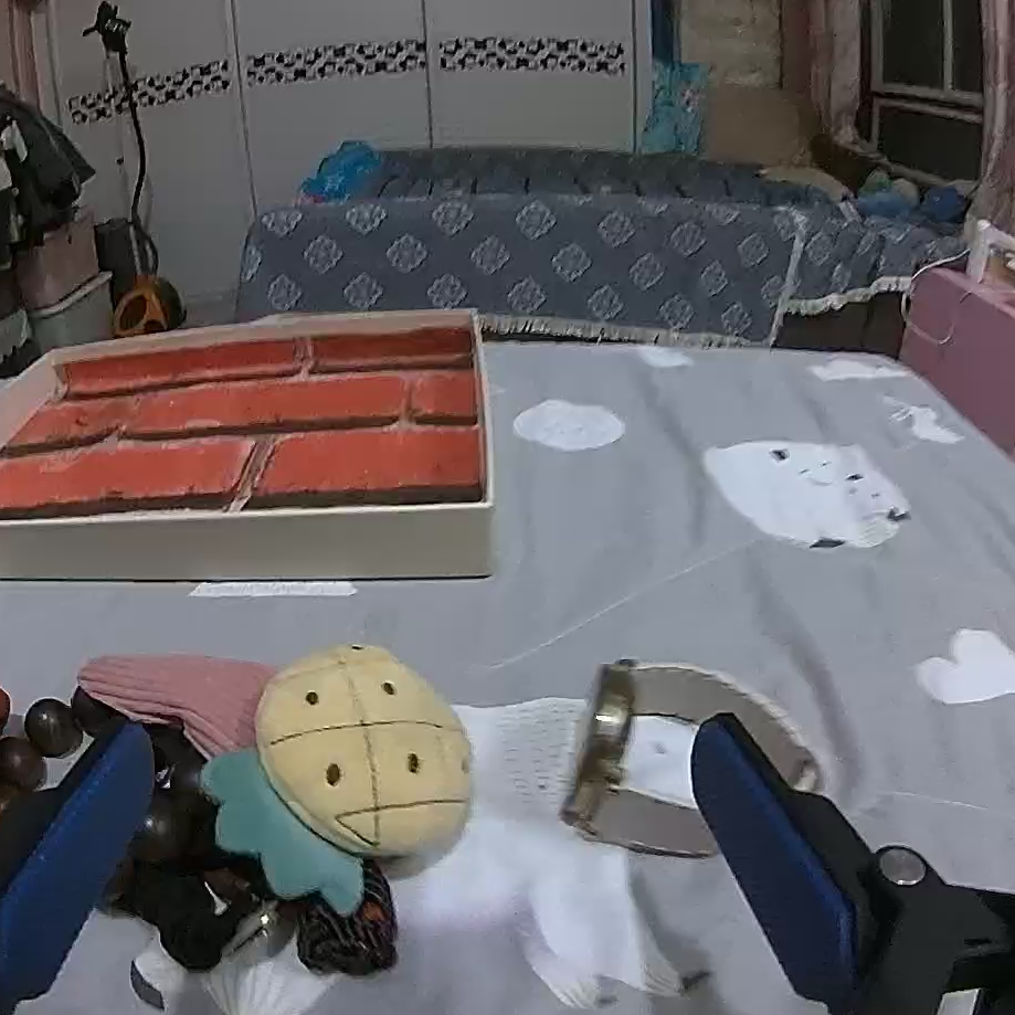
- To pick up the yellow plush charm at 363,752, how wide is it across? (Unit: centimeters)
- 6cm
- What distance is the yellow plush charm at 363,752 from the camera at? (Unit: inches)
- 6in
